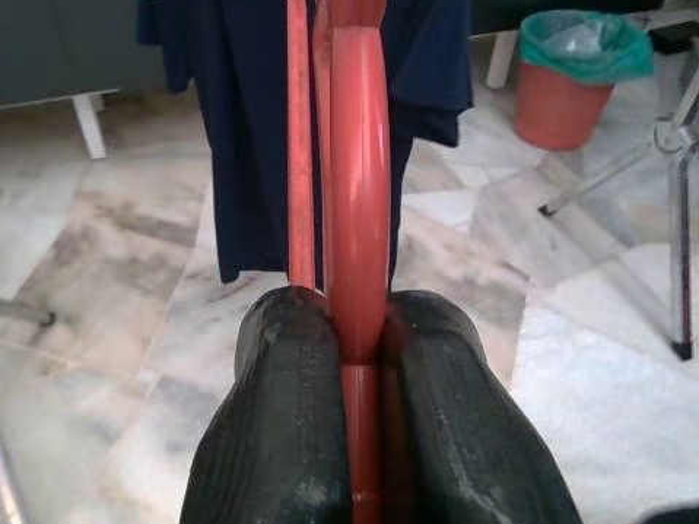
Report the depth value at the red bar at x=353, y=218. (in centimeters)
8.6 cm, roughly.

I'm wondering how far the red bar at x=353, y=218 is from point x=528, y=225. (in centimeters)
123.2 cm

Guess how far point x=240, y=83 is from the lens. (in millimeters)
Point x=240, y=83 sits about 681 mm away.

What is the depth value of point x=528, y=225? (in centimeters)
I'd estimate 125.8 cm.

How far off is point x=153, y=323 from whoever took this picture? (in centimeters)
Approximately 101.9 cm.

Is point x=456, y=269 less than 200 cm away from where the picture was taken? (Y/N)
Y

